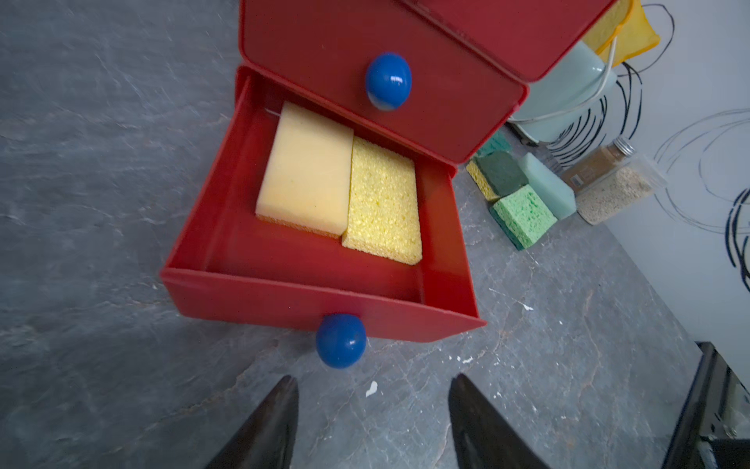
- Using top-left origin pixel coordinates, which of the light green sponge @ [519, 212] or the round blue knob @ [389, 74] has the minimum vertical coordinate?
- the round blue knob
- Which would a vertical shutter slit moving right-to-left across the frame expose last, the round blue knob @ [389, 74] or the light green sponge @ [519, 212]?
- the round blue knob
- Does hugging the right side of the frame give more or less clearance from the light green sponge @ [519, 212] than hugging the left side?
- less
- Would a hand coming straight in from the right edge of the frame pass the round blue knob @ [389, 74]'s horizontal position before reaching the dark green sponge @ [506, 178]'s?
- no
